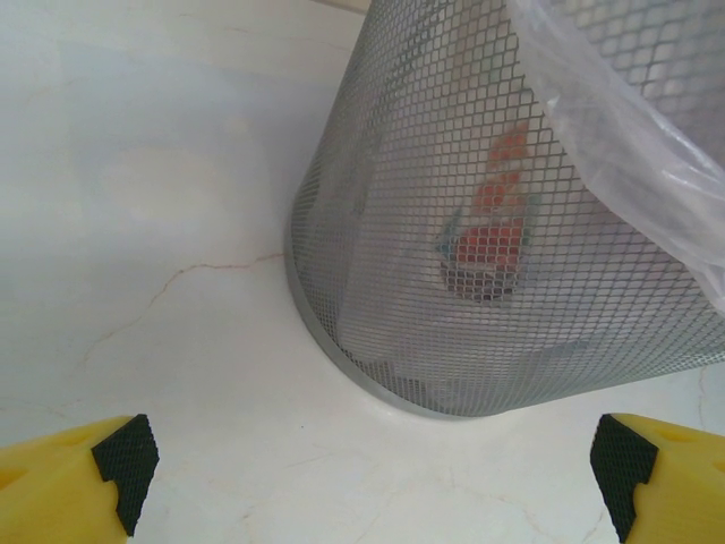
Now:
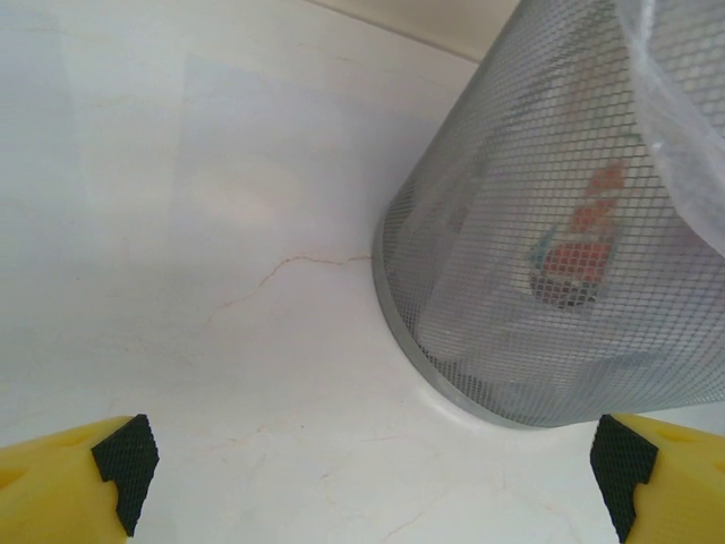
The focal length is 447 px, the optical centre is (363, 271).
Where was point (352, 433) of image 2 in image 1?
[273, 461]
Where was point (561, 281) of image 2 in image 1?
[472, 273]
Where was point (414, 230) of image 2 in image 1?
[318, 221]
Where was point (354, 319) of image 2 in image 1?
[265, 328]
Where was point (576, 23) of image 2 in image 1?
out of view
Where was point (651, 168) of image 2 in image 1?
[552, 131]
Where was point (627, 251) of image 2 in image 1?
[539, 233]
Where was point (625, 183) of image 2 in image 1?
[527, 151]
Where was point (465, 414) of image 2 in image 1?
[402, 414]
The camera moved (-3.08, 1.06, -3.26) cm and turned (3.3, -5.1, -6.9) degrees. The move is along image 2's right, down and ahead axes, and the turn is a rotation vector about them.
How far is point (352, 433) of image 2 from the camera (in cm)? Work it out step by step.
Match in image 1: (273, 461)
Lens distortion: small
With the camera's turn undone = (273, 461) rotated by (-3.3, 5.1, 6.9) degrees = (288, 479)
Shift in x = 288 - 352 = -64 px
Pixels from centre = 288 - 363 = -75 px
Depth = (focal length * move right - pixels from centre * move ahead) / shift = (447 * (-3.08) - (-75) * (-3.26)) / (-64) = (-1376.76 - 244.5) / (-64) = -1621.26 / (-64) = 25.3 cm
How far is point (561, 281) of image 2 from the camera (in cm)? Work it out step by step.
Match in image 1: (472, 273)
Lens distortion: small
With the camera's turn undone = (472, 273) rotated by (-3.3, 5.1, 6.9) degrees = (513, 315)
Shift in x = 513 - 561 = -48 px
Pixels from centre = 513 - 363 = 150 px
Depth = (focal length * move right - pixels from centre * move ahead) / shift = (447 * (-3.08) - 150 * (-3.26)) / (-48) = (-1376.76 - (-489)) / (-48) = -887.76 / (-48) = 18.5 cm
